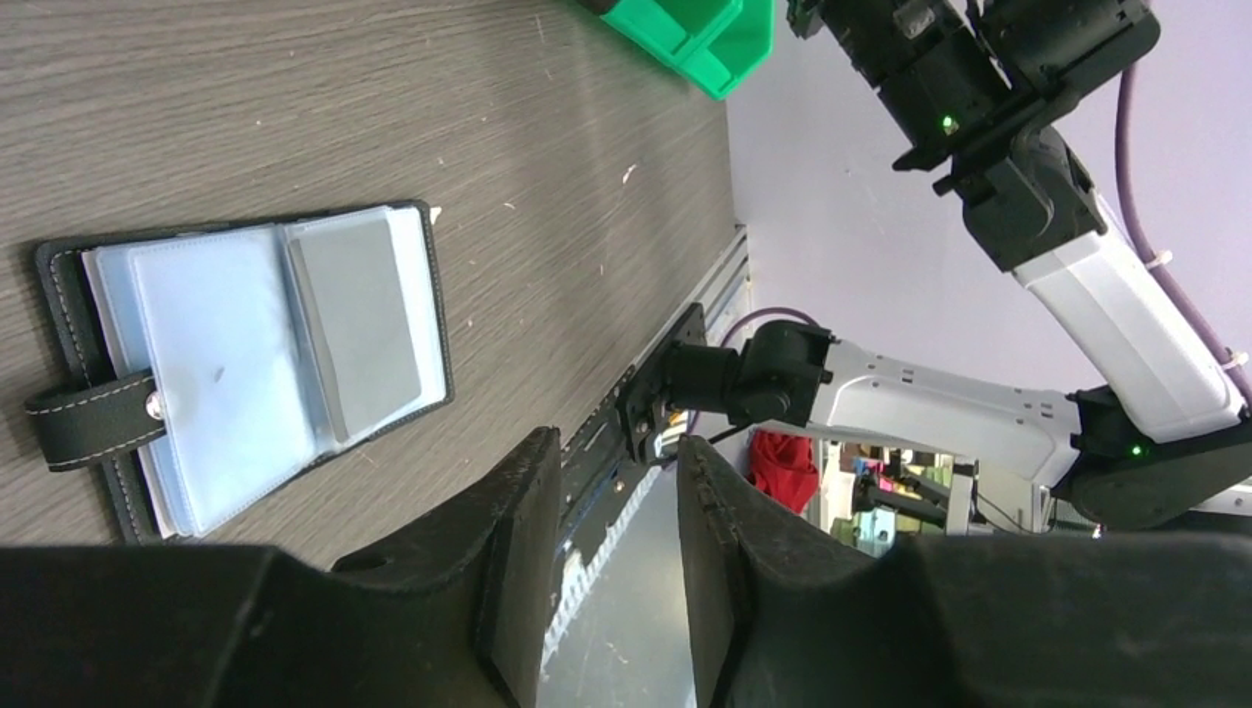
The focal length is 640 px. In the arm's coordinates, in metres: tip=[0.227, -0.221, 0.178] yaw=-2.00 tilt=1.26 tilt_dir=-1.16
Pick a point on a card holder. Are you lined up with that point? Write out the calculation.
Card holder: pixel (267, 379)
Going straight down, the gripper lands at: (220, 396)
Offset right in the picture ≈ 0.021 m
Offset up in the picture ≈ 0.003 m
Picture right, in the arm's axes = (cos(yaw), sin(yaw)) = (cos(-2.00), sin(-2.00)) = (-0.416, -0.909)
Picture up, in the arm's axes = (-sin(yaw), cos(yaw)) = (0.909, -0.416)
Move = offset right * picture right + offset up * picture up = 0.021 * (-0.416, -0.909) + 0.003 * (0.909, -0.416) = (-0.006, -0.020) m
Target = tip + move = (0.227, -0.221) + (-0.006, -0.020) = (0.221, -0.241) m
Length of the move = sqrt((-0.006)^2 + (-0.020)^2) = 0.021 m
Lined up (within 0.02 m)? 0.021 >= 0.02, so no
